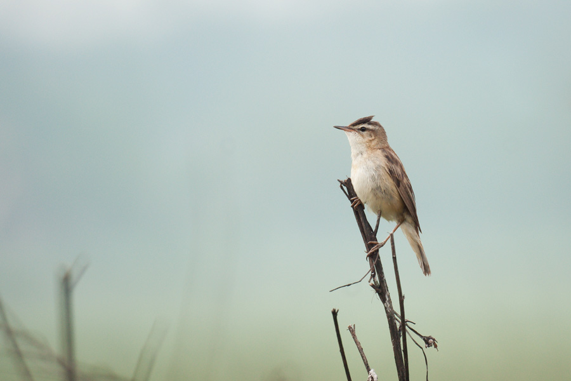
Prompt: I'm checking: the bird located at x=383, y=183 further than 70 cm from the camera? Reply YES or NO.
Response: NO

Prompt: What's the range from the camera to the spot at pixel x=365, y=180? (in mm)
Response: 325 mm

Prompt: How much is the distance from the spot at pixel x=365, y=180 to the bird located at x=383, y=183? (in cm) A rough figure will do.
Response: 1 cm

